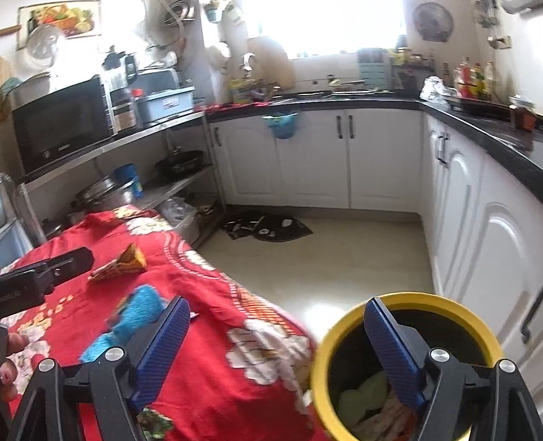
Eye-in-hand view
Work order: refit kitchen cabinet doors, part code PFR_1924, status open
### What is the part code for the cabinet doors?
PFR_1924

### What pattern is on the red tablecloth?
White flowers

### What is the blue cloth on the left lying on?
The red patterned tablecloth

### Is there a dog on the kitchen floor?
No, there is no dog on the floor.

### Identify whichever of the yellow-rimmed bin seen at (440, 302) and the dark mat seen at (267, 225) lies farther from the camera.
The dark mat.

